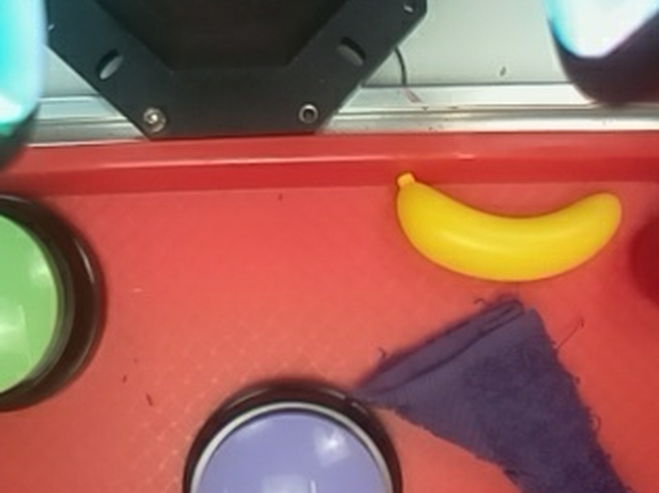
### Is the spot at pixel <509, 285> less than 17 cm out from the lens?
No

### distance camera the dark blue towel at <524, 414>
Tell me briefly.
26.8 cm from the camera.

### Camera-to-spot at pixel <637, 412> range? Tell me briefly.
Looks like 28.1 cm.

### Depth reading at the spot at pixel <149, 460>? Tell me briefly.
Around 27.6 cm.

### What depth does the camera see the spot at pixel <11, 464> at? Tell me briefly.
Depth: 27.5 cm.

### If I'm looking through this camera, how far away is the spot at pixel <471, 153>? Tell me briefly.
It's 27.2 cm away.

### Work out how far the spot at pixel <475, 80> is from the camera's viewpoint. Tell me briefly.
About 28.8 cm from the camera.

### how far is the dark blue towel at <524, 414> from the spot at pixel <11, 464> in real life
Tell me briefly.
Roughly 21.2 cm in a straight line.

